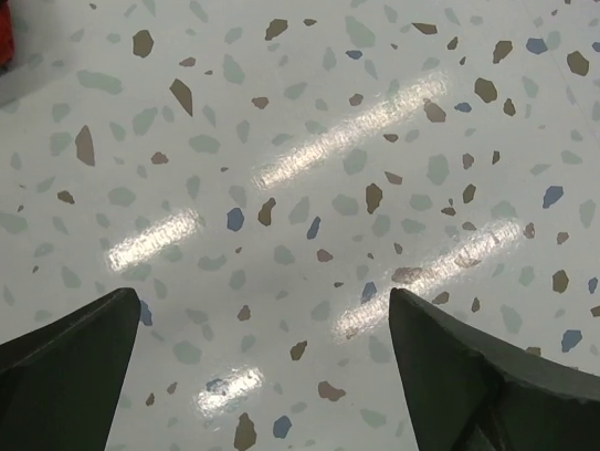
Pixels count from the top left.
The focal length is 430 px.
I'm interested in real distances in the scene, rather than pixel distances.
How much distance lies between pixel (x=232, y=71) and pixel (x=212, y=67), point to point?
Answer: 0.014 metres
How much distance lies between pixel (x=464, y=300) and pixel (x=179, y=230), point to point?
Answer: 0.202 metres
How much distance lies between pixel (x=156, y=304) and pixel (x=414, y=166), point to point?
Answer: 0.200 metres
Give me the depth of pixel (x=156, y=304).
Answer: 0.286 metres
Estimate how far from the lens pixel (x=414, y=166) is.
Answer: 0.301 metres
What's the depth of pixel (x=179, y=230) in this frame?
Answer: 0.288 metres
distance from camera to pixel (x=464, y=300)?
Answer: 0.303 metres
